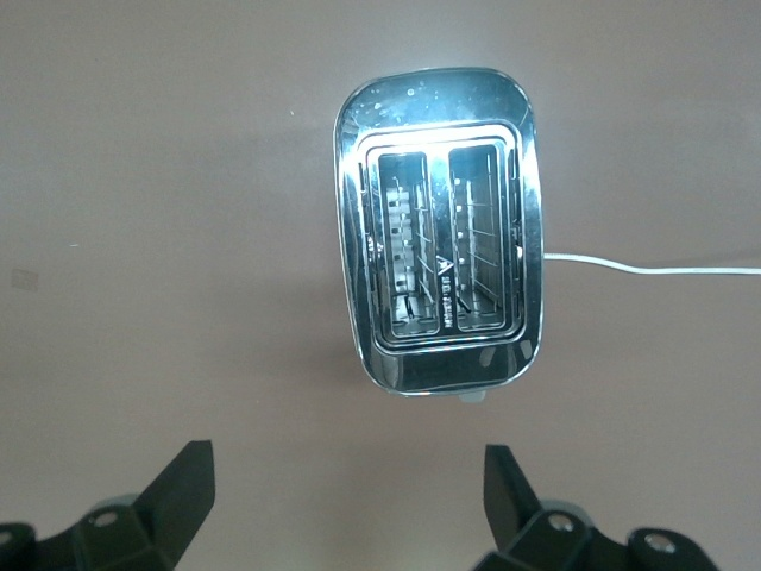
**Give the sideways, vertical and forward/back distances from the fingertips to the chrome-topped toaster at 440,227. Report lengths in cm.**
right 5.6 cm, up 8.3 cm, forward 19.5 cm

